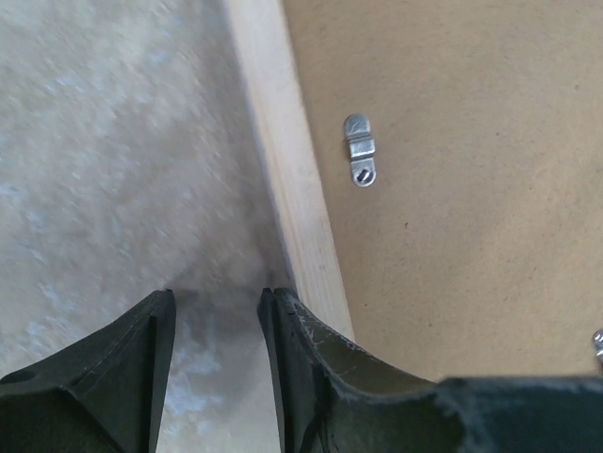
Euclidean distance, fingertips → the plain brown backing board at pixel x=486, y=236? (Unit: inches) around 3.9 inches
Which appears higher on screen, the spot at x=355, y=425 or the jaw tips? the jaw tips
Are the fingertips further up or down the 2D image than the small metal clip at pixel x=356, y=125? down
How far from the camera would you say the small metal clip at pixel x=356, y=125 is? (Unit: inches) around 5.4 inches
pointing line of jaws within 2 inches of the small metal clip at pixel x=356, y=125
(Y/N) N
